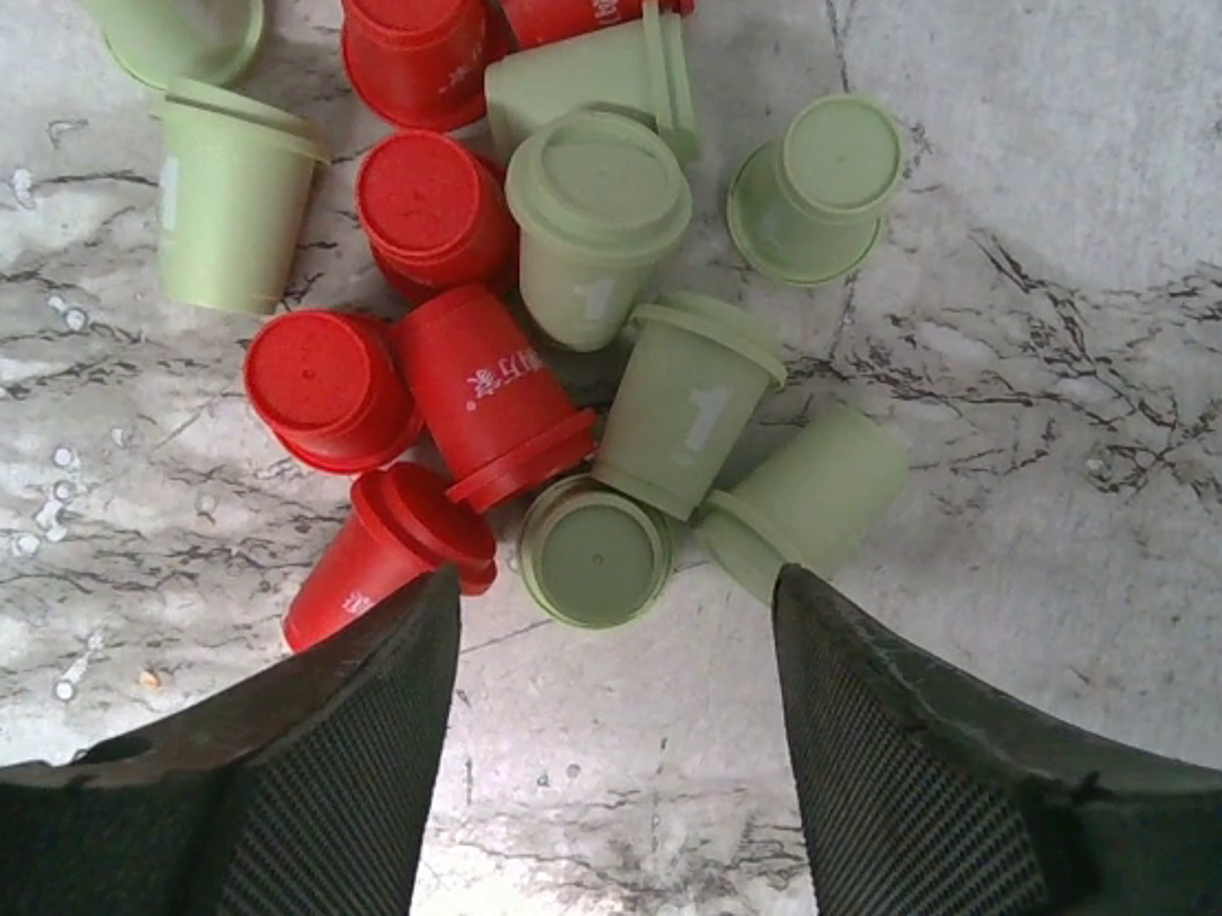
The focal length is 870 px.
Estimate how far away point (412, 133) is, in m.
0.162
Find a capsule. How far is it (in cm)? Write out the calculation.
Position in the image: (562, 287)
Edge pixels: (524, 303), (644, 127)
Apparent size = sqrt((644 - 524)^2 + (303 - 127)^2) = 213 px
Real size ≈ 4.3 cm
Distance from the camera = focal length * real size / apparent size = 870 * 4.3 / 213 = 17.6 cm
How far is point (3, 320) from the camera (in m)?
0.200
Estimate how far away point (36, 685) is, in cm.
20.4
